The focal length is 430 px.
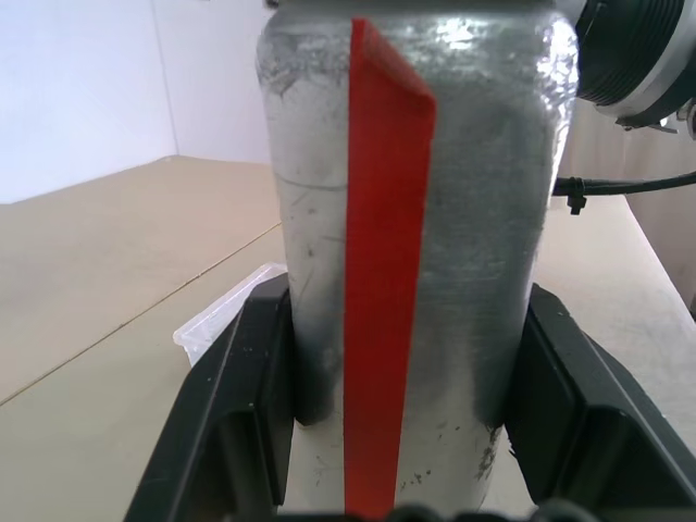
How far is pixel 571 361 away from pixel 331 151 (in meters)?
0.047

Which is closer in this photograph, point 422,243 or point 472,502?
point 422,243

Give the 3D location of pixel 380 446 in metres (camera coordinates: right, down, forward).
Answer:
(0.004, 0.032, 0.071)

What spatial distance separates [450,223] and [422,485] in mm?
51

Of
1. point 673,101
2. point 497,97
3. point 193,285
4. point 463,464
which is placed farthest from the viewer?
point 193,285

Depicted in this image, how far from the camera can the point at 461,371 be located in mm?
66

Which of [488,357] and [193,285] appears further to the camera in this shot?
[193,285]

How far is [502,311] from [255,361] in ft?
0.125

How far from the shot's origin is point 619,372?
6.3 centimetres

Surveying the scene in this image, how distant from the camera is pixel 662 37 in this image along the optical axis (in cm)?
16.1

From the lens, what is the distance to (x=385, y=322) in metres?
0.061

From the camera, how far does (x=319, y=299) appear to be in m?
0.065

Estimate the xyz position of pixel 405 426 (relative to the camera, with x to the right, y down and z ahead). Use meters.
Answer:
(0.008, 0.028, 0.071)

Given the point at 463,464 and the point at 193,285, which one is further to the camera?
the point at 193,285

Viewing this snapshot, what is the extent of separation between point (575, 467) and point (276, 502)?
0.151 feet

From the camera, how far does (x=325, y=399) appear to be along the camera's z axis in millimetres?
74

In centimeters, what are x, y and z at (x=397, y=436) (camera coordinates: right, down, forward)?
(0.7, 2.9, 7.0)

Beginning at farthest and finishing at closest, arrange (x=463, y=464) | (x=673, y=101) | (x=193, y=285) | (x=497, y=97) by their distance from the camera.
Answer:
(x=193, y=285) > (x=673, y=101) > (x=463, y=464) > (x=497, y=97)

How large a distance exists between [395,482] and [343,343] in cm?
3.0

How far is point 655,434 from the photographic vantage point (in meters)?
0.058

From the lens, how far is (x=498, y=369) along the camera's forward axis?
0.069m

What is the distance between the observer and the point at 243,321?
7.2cm
